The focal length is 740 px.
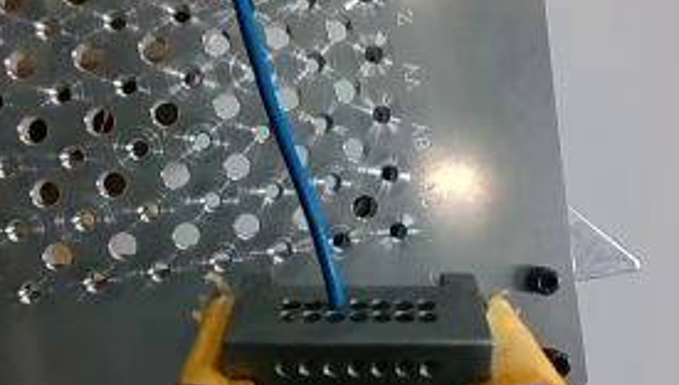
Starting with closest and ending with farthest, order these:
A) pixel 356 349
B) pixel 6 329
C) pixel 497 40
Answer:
pixel 356 349
pixel 6 329
pixel 497 40

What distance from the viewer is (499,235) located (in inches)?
10.17

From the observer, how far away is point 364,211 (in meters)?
0.26

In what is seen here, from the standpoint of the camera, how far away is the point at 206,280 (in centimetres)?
24.3

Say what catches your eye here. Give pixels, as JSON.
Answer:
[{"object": "blue cable", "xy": [270, 114]}, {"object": "connector", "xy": [359, 327]}]

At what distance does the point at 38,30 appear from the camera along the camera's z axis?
233mm

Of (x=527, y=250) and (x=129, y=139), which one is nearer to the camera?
(x=129, y=139)

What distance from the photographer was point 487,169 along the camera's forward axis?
0.26m

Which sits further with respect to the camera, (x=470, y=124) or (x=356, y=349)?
(x=470, y=124)

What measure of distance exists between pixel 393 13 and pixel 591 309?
0.14 metres

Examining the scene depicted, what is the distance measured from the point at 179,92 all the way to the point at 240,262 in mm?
58

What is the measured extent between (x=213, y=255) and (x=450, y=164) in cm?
8.6

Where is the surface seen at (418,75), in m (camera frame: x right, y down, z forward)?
(0.027, -0.039, 0.252)

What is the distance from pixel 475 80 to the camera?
0.836 ft

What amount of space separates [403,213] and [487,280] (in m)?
0.04

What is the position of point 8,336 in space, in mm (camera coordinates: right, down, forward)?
(-104, 46, 235)

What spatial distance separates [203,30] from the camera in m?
0.24

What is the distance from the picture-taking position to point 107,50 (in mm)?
236
